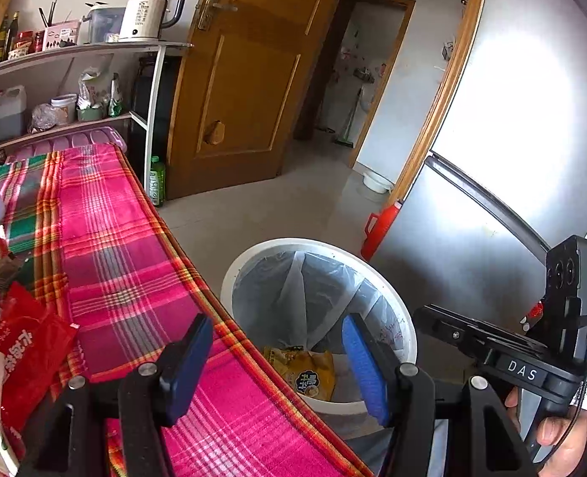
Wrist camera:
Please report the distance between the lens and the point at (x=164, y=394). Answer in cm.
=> 6.0 centimeters
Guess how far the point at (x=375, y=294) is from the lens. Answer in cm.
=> 35.6 centimeters
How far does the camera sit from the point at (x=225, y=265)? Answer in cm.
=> 94.1 centimeters
